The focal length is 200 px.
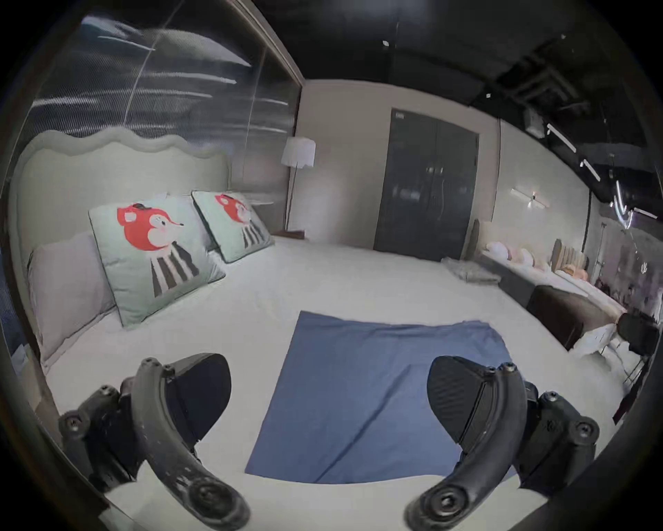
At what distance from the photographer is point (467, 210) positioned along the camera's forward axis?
8.119ft

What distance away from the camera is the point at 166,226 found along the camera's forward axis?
0.484 m

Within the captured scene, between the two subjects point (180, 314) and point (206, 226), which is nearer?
point (180, 314)

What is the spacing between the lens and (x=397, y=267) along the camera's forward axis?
3.359 ft

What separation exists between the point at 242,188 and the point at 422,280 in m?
1.678

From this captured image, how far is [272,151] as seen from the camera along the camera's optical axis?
6.651 ft

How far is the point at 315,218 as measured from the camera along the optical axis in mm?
2838

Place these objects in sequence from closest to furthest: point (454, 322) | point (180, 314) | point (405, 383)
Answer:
point (405, 383)
point (180, 314)
point (454, 322)

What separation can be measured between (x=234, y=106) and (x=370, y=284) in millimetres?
1738

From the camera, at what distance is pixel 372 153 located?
8.046 ft

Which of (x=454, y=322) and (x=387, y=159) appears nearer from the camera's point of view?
(x=454, y=322)

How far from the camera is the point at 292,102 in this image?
2.140 m

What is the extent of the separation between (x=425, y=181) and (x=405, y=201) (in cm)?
43.7

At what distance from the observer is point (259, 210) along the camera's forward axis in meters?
2.031

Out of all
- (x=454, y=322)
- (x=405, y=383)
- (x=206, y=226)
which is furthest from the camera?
(x=206, y=226)

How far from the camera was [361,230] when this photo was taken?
9.226 ft

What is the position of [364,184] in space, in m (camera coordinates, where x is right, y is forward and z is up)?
(0.462, 2.605, 1.140)

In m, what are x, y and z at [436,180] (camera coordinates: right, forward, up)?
(1.514, 2.428, 1.221)

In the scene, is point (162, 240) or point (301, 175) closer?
point (162, 240)

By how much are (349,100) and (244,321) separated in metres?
3.154

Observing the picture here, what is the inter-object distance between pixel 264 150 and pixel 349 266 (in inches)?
68.98

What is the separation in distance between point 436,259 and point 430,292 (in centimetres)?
236.6

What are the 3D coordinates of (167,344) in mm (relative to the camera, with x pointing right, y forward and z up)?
(-364, 309, -177)
